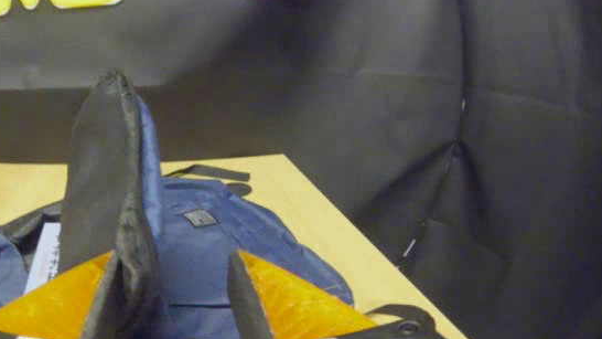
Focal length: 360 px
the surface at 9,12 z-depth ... 463 millimetres
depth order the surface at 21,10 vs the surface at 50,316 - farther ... The surface at 21,10
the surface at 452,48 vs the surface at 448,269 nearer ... The surface at 452,48
